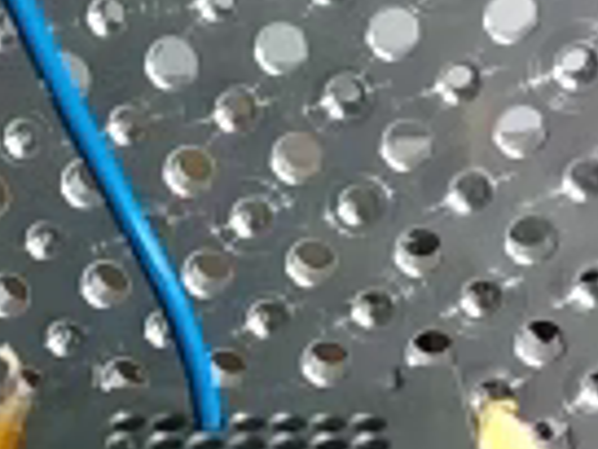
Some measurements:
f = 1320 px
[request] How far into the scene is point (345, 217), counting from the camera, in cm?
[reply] about 24.4 centimetres
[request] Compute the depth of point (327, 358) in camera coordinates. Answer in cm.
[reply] about 25.3 centimetres
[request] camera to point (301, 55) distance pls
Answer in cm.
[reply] about 23.6 centimetres
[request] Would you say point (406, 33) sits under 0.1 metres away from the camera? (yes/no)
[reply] no
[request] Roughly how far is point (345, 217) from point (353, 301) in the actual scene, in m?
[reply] about 0.016 metres
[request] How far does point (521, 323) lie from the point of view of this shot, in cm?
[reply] about 24.7 centimetres
